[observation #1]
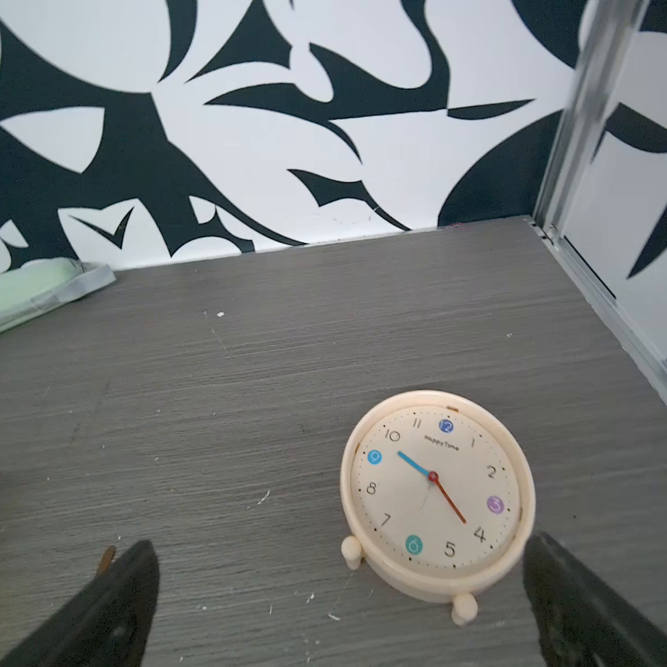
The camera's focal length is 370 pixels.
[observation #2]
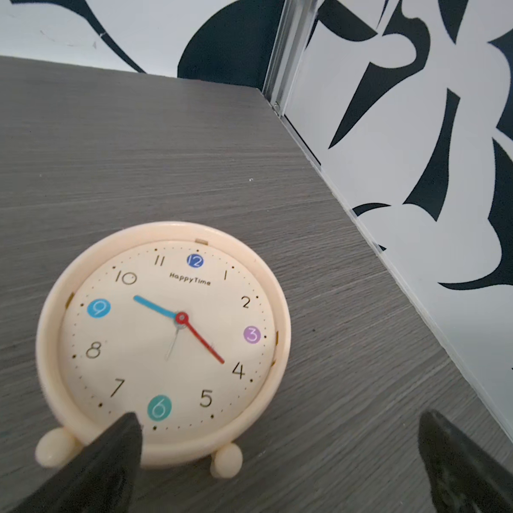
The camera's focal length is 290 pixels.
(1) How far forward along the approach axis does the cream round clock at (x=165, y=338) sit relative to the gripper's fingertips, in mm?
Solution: 49 mm
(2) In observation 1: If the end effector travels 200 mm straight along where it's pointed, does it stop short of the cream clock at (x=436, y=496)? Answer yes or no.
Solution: No
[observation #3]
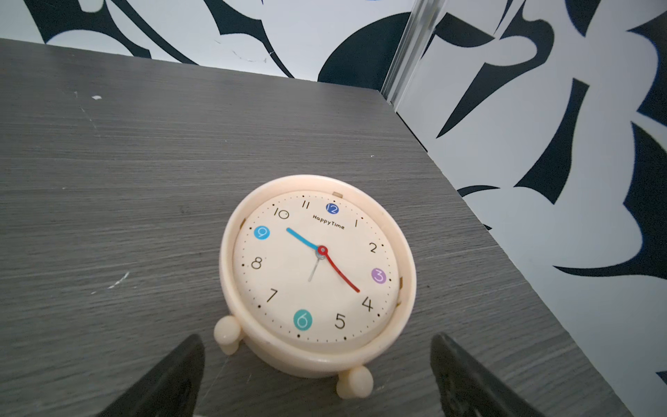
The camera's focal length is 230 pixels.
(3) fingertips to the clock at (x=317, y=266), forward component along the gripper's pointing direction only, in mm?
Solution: 48 mm
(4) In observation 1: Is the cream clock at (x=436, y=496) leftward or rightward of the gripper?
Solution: Right
